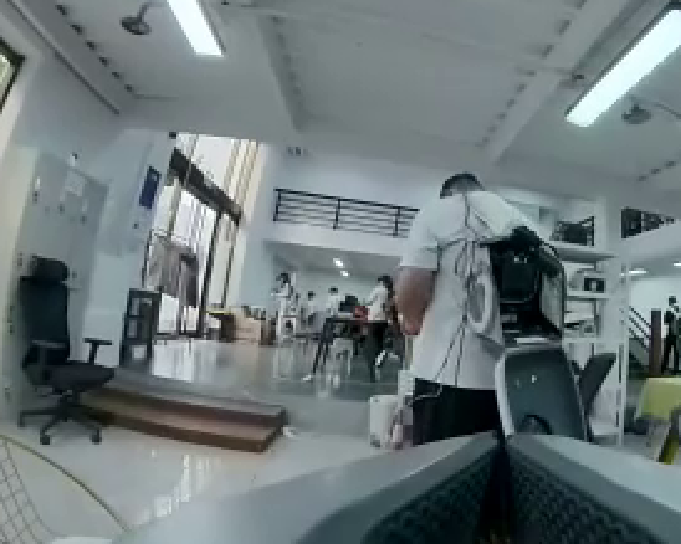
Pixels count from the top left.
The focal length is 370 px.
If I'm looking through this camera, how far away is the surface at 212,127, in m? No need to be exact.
Roughly 4.0 meters from the viewpoint.
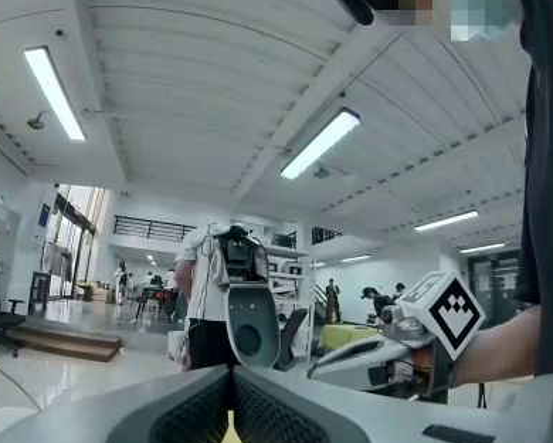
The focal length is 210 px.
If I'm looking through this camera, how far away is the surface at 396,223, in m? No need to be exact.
Roughly 5.1 meters from the viewpoint.
